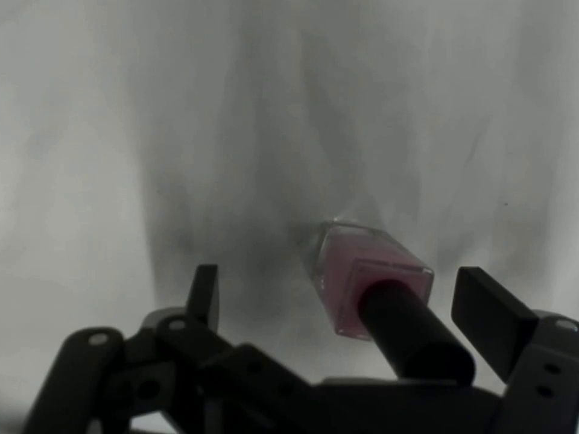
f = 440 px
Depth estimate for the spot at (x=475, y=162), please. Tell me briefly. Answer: Roughly 17.6 cm.
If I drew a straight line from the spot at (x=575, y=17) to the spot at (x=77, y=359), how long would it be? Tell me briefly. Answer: Roughly 19.4 cm in a straight line.
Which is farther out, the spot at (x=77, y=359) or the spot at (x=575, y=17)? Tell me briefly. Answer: The spot at (x=575, y=17), I'd say.
